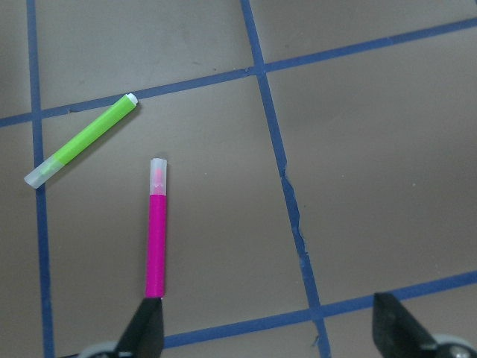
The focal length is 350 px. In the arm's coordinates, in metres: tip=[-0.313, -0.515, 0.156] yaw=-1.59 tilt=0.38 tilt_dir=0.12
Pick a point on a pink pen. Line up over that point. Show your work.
Pink pen: at (156, 244)
Spot straight below the gripper: (264, 289)
Gap right in the picture ≈ -0.097 m
Gap up in the picture ≈ 0.041 m
Picture right, in the arm's axes = (cos(yaw), sin(yaw)) = (cos(-1.59), sin(-1.59)) = (-0.019, -1.000)
Picture up, in the arm's axes = (-sin(yaw), cos(yaw)) = (1.000, -0.019)
Move = gap right · picture right + gap up · picture up = -0.097 · (-0.019, -1.000) + 0.041 · (1.000, -0.019) = (0.043, 0.096) m
Target = tip + move = (-0.313, -0.515) + (0.043, 0.096) = (-0.270, -0.419) m
Distance to move = √(0.043² + 0.096²) = 0.105 m
Lined up already (within 0.02 m)? 0.105 ≥ 0.02, so no
